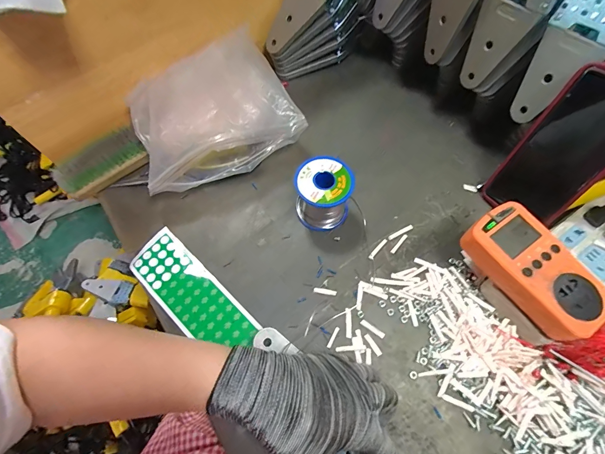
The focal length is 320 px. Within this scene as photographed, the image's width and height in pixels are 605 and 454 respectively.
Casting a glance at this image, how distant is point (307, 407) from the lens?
0.724ft

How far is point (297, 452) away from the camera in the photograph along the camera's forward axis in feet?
0.691

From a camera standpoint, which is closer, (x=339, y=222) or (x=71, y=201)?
(x=339, y=222)

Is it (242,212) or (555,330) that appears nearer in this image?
(555,330)

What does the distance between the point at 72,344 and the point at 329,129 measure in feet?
1.236

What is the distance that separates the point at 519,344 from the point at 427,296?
0.310ft

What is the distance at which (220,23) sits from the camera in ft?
1.460

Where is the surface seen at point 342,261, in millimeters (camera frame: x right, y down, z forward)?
(48, 40, 377)

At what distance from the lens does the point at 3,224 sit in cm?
134.6

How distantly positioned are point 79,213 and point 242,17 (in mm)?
1262

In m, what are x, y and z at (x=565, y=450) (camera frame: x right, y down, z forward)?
(0.238, 0.202, 0.288)

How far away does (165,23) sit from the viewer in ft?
1.269

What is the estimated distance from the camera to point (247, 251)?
38.3cm

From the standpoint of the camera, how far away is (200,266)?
371mm

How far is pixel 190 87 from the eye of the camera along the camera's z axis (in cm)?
37.6

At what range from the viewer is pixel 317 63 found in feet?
1.666

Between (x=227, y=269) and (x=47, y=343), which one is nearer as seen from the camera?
(x=47, y=343)

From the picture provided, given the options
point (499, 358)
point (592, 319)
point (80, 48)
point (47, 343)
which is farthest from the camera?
point (80, 48)

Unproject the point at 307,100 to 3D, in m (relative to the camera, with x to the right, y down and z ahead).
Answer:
(0.007, -0.184, 0.463)

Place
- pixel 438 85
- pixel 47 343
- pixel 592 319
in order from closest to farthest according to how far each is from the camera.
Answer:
1. pixel 47 343
2. pixel 592 319
3. pixel 438 85

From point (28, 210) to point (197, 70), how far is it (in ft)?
4.658

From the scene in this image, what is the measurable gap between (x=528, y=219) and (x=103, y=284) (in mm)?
989

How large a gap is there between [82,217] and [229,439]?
135.5cm
